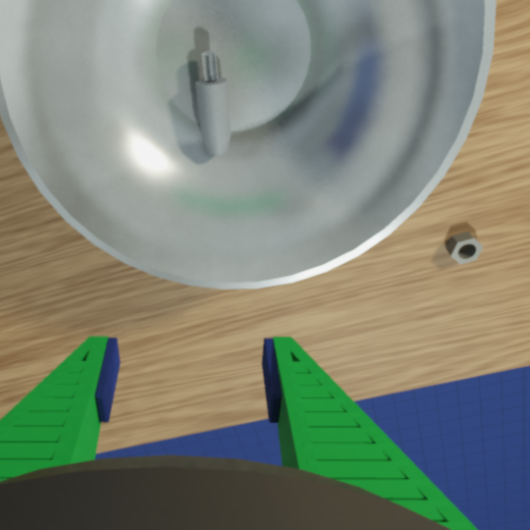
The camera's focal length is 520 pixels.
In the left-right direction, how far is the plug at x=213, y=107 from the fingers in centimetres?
0.6 centimeters to the right, roughly.
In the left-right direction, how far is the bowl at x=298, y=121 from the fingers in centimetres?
4.2 centimeters to the right, roughly.
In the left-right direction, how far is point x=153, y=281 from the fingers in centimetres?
2.4 centimeters to the left, roughly.
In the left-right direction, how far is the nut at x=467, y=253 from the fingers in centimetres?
12.9 centimeters to the right, roughly.
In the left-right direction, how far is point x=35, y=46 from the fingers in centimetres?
5.4 centimeters to the left, roughly.
